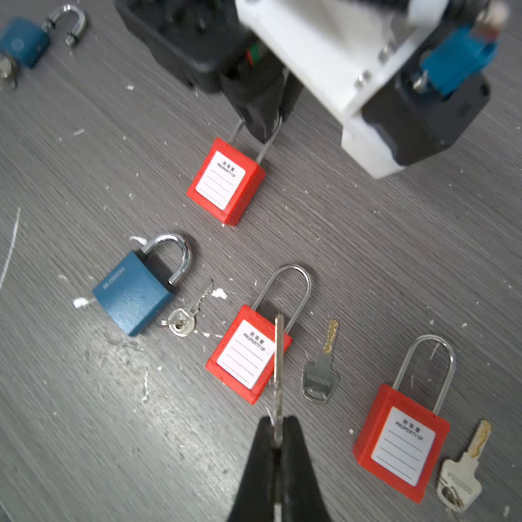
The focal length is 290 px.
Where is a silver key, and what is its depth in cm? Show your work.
Location: (5, 71)
Endpoints: (1, 89), (5, 56)
Size in pixels = √((5 - 1)² + (89 - 56)²) = 33 px
Actual size ≈ 2.9 cm
Distance = focal length · actual size / size in pixels = 290 · 2.9 / 33 = 25.5 cm
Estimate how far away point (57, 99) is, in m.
0.264
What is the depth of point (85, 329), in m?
0.216
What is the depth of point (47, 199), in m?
0.242
